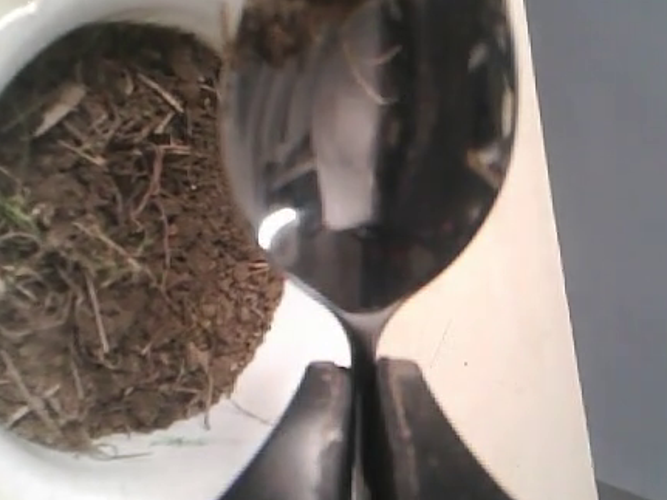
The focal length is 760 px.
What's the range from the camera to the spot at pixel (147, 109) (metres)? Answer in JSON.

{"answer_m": 0.174}

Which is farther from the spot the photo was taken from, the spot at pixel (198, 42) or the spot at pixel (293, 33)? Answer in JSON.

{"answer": "spot at pixel (198, 42)"}

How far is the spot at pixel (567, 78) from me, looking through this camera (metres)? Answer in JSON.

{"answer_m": 0.746}

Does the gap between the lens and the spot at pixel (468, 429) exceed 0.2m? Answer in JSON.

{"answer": true}

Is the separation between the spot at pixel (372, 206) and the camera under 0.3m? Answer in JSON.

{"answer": true}

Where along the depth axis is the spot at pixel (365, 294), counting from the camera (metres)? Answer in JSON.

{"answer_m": 0.111}

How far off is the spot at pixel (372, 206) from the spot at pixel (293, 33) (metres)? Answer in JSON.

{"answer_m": 0.026}

